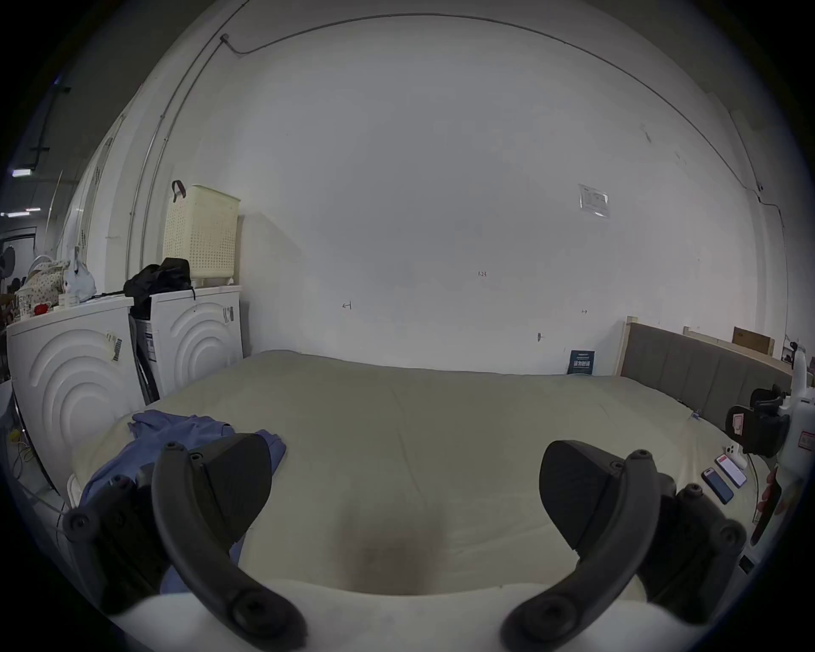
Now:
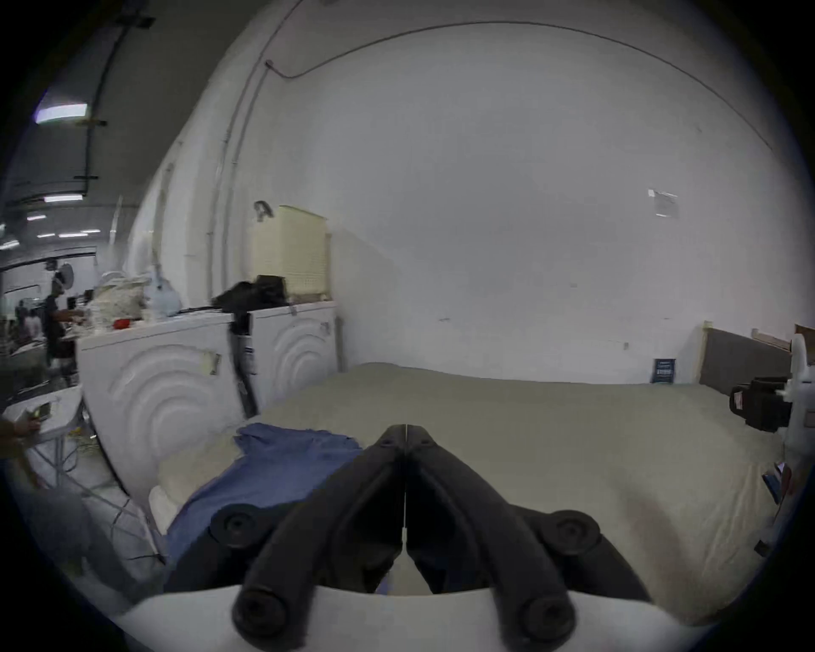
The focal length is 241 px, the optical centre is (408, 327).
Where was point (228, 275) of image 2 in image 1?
[143, 258]
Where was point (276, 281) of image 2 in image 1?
[181, 264]
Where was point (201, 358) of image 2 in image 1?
[106, 343]
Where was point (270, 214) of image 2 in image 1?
[184, 194]
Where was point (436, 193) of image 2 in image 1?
[349, 177]
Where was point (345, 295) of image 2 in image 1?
[253, 280]
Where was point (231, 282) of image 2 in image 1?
[144, 266]
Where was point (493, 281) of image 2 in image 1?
[398, 268]
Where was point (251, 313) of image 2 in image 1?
[152, 297]
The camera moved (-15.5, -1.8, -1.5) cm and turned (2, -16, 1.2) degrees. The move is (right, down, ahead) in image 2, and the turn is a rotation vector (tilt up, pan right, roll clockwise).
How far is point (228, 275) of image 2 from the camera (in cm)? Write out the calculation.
Match in image 1: (143, 258)
Lens distortion: too large to triangulate
Depth by eye ≈ 139.1 cm
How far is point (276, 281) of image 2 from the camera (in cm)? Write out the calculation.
Match in image 1: (181, 264)
Lens distortion: too large to triangulate
Depth by eye ≈ 96.4 cm
